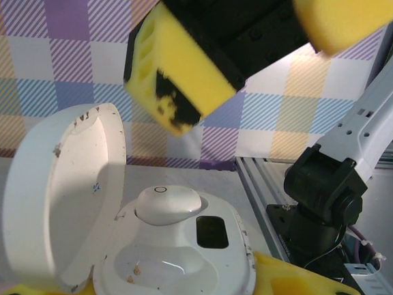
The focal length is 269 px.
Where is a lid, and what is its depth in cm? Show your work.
Pixel: (63, 198)
Edges: (46, 285), (79, 105)
Span in the image = sqrt((79 - 46)**2 + (285 - 105)**2) = 183 px
Actual span ~ 3.9 cm
Depth = focal length * actual span / span in the image = 269 * 3.9 / 183 = 5.7 cm
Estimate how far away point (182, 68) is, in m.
0.11
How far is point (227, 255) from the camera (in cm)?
6.5
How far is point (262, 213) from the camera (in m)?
0.48
